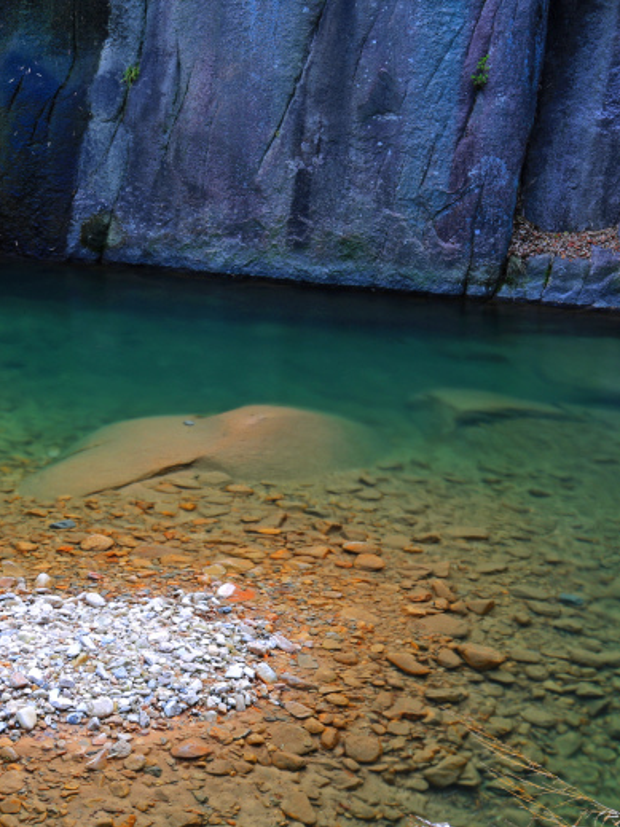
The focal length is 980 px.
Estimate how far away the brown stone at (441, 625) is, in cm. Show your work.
Endpoints: (418, 621), (470, 628)
Physical size: about 25.0 cm
Size in pixels = sqrt((470 - 418)^2 + (628 - 621)^2) = 52 px
Distance = focal length * physical size / size in pixels = 980 * 25.0 / 52 = 471.2 cm
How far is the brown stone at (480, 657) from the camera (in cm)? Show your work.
Endpoints: (453, 648), (506, 658)
Physical size: about 24.1 cm
Size in pixels = sqrt((506 - 453)^2 + (658 - 648)^2) = 54 px
Distance = focal length * physical size / size in pixels = 980 * 24.1 / 54 = 437.4 cm
